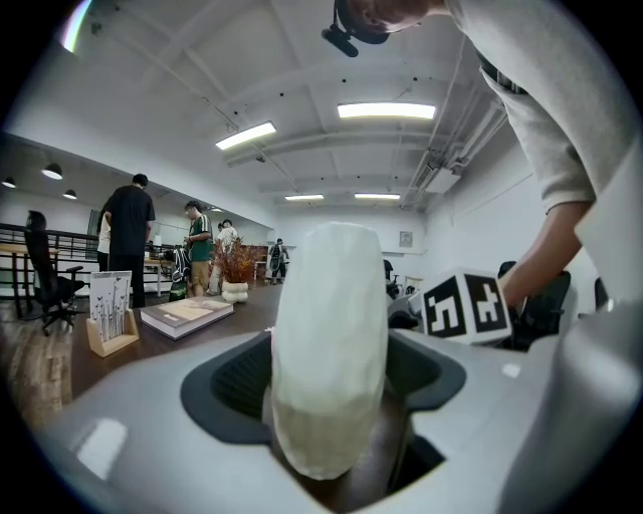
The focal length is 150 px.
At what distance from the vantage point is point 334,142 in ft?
8.648

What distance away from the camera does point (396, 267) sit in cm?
491.5

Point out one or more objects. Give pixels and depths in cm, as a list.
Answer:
- vase (329, 351): 6.2 cm

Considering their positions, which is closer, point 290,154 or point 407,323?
point 407,323

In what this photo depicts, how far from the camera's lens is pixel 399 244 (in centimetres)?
488.4

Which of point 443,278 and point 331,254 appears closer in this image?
point 331,254

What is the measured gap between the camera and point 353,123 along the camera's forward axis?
2.289m

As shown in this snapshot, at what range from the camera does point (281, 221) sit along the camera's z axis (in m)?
5.732

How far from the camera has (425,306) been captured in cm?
13.9

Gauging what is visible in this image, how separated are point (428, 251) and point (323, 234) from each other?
5430mm

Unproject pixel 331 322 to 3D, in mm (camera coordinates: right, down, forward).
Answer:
(3, 29, 63)

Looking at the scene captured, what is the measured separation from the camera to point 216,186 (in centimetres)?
321.2

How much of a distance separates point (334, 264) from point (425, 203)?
18.982 feet

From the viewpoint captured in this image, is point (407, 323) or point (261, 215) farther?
point (261, 215)

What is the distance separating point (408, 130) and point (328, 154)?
1.816 m

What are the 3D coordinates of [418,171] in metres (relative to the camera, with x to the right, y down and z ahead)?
(2.134, -1.959, 2.846)

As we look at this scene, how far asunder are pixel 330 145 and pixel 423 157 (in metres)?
1.806

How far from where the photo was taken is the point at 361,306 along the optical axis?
63mm
